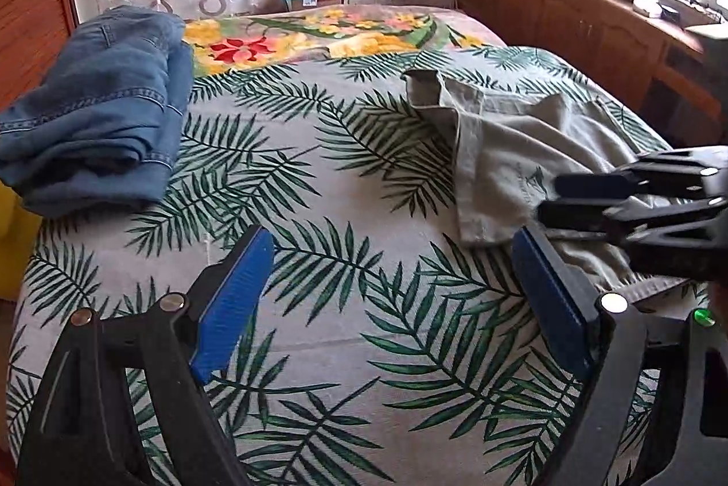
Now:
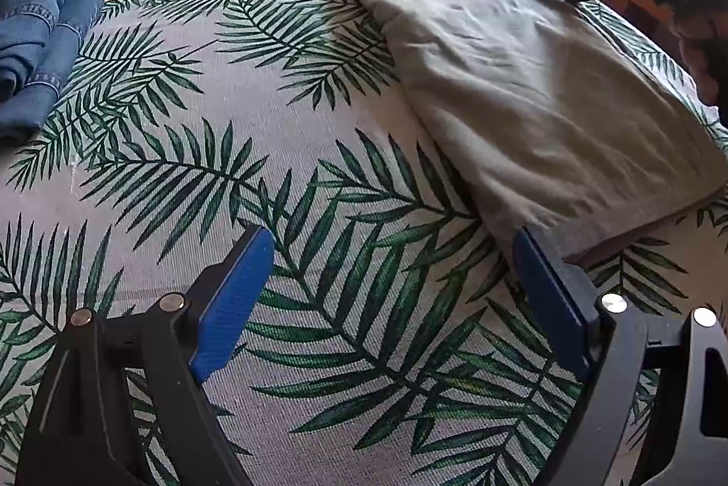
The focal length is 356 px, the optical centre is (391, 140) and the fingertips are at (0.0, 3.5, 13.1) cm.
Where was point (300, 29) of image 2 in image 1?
[389, 143]
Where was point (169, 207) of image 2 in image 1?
[310, 285]
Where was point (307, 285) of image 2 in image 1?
[419, 339]
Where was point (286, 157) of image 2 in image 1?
[396, 252]
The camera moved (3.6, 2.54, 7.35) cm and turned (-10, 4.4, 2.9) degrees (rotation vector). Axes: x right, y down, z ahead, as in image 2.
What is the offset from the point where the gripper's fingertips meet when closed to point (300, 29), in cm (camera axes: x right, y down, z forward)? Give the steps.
In image 1: (389, 143)
Lens distortion: too large to triangulate
Depth by eye ≈ 22.9 cm
Right of the camera ≈ -6.2 cm
Down from the camera ≈ -7.6 cm
From the fingertips = (right, down, depth) - fingertips = (-6.2, -7.6, 22.9) - (0.0, 3.5, 13.1) = (-6.2, -11.1, 9.8) cm
Between the fingers? no
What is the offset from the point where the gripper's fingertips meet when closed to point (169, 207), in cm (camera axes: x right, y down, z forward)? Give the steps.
In image 1: (310, 285)
Lens distortion: too large to triangulate
Depth by eye ≈ 13.0 cm
Right of the camera ≈ -9.6 cm
Down from the camera ≈ 2.9 cm
From the fingertips = (right, down, depth) - fingertips = (-9.6, 2.9, 13.0) - (0.0, 3.5, 13.1) = (-9.6, -0.6, -0.1) cm
Between the fingers? no
